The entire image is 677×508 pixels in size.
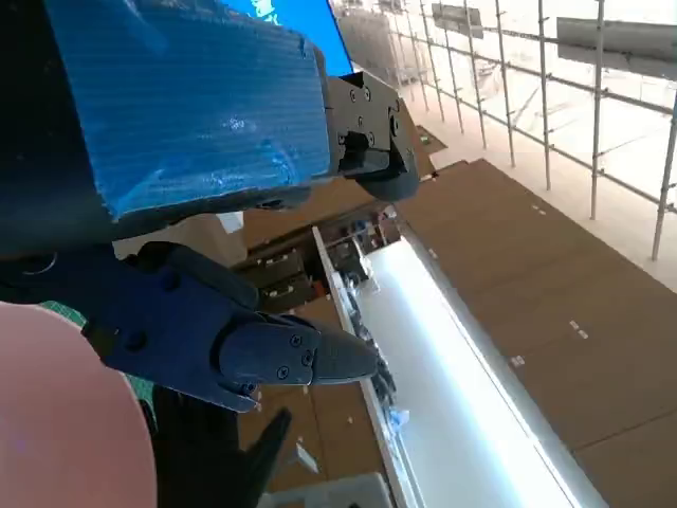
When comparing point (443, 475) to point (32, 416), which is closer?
point (32, 416)

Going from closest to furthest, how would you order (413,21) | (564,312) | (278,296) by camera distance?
(564,312)
(278,296)
(413,21)

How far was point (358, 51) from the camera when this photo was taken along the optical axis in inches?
217.17

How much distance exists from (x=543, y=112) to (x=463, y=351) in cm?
224.0

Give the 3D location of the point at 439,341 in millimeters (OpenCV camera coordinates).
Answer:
(626, 517, 2535)

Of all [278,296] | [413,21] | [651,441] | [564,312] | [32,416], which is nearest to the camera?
[32,416]

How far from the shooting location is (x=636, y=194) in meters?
2.87

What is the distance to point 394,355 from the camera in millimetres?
2578

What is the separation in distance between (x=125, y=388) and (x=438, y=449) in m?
2.04

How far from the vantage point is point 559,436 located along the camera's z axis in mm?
1627

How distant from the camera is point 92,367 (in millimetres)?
282

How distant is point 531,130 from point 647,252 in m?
1.58

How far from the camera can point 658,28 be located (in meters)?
2.39

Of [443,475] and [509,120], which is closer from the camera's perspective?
[443,475]

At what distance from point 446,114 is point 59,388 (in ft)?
16.66

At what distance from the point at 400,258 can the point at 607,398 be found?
184.1 cm

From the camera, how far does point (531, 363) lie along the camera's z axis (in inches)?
75.29

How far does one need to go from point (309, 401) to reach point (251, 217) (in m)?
2.55

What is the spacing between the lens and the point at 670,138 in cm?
246.3

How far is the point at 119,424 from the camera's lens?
289mm

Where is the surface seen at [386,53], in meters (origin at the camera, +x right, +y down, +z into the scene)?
(0.635, -2.609, 5.301)

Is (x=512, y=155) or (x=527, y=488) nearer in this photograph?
(x=527, y=488)

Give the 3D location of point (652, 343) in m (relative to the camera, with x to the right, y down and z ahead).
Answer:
(1.354, 0.373, 1.765)
